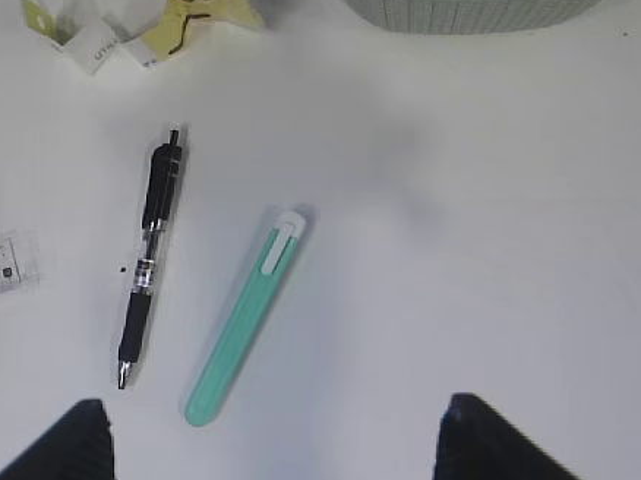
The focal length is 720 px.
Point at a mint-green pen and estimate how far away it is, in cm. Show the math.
Location: (268, 272)
Endpoints: (195, 424), (297, 214)
Span in the image = √((297 - 195)² + (424 - 214)²) = 233 px
Real span ≈ 12.7 cm
Distance = focal length × real span / span in the image = 720 × 12.7 / 233 = 39.2 cm
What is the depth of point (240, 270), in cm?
39.8
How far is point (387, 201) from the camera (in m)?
0.388
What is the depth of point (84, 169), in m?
0.416
